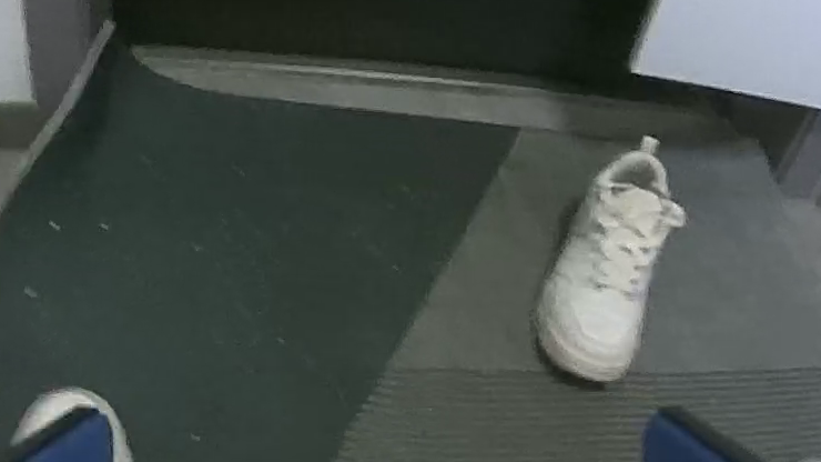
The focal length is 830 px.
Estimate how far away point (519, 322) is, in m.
0.830
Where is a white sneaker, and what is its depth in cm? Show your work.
Pixel: (598, 285)
Edge pixels: (566, 239), (653, 271)
Span in pixels = √((653 − 566)² + (271 − 239)²) = 93 px
Real span ≈ 9.7 cm
Depth = focal length × real span ÷ span in pixels = 830 × 9.7 ÷ 93 = 86.6 cm
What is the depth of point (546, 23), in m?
1.073
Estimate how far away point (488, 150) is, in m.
1.008
